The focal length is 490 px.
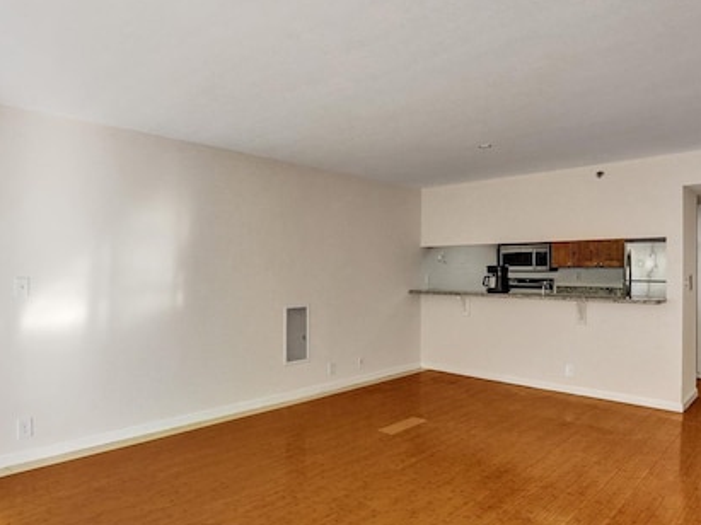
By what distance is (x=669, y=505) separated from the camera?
3152 mm

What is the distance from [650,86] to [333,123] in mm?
2112

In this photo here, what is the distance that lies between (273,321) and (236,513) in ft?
8.14

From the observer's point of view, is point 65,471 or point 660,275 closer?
point 65,471

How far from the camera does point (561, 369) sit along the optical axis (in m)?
6.00

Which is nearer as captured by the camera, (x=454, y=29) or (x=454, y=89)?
(x=454, y=29)

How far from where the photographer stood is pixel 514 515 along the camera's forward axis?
9.61 ft

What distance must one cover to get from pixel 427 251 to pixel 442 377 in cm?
184

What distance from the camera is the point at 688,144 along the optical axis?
4.88 metres

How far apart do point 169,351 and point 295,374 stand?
5.19ft

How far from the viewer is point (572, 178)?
5.93 metres

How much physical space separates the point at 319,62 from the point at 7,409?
3.20 m

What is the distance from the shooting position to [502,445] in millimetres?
4106

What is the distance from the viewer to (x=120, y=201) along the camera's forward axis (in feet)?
12.7

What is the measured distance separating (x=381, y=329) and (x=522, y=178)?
8.46ft

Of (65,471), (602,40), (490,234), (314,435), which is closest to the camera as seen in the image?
(602,40)

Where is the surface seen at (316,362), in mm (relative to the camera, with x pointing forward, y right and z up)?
(5555, -415, -1148)

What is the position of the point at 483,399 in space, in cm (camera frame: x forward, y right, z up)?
(552, 143, -151)

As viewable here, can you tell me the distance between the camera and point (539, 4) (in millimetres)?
2270

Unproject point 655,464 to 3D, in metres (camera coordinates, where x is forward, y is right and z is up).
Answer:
(3.82, 2.21, -1.49)

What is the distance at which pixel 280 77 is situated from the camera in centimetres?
296

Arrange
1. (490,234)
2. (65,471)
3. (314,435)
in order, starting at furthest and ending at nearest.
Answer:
1. (490,234)
2. (314,435)
3. (65,471)

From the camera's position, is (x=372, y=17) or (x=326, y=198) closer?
(x=372, y=17)
